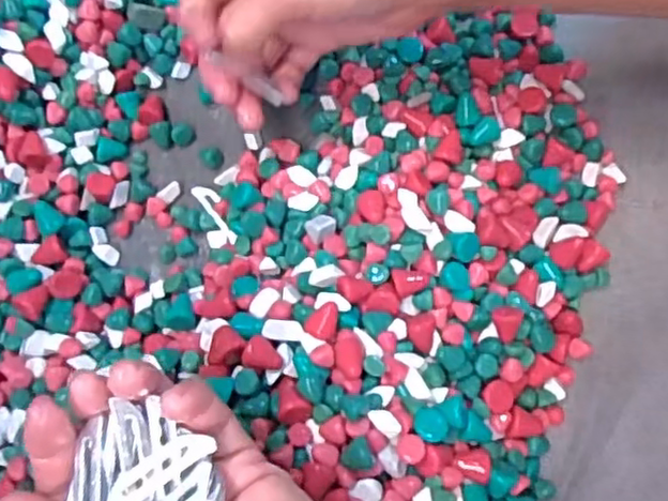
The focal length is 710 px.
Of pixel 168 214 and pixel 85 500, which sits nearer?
pixel 85 500

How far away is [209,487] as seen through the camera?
22.8 cm

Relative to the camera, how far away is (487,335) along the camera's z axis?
0.332 m

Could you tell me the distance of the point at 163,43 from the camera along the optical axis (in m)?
0.387

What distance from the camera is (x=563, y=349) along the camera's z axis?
333mm

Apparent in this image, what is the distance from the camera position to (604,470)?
0.293 meters

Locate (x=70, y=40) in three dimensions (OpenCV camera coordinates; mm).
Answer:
(-137, -109, 370)

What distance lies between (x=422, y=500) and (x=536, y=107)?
199mm

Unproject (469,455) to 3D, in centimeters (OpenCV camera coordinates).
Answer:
(5.8, 8.7, 30.5)

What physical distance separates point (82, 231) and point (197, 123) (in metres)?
0.084

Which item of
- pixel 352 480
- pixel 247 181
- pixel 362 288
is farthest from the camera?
pixel 247 181

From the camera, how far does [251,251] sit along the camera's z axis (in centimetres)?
34.6

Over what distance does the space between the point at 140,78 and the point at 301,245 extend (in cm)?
13.6

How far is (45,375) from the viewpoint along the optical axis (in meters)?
0.323

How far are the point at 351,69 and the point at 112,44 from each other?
4.99 inches

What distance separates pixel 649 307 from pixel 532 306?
0.056 metres

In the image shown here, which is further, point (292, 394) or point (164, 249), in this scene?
point (164, 249)

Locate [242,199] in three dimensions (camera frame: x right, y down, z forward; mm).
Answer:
(-45, -25, 354)

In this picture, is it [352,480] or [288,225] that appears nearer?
[352,480]

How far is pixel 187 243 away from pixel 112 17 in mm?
129

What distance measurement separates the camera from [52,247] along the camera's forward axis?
346 mm

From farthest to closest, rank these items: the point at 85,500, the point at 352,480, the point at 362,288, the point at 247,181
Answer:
1. the point at 247,181
2. the point at 362,288
3. the point at 352,480
4. the point at 85,500

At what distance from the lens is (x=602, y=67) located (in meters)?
0.383
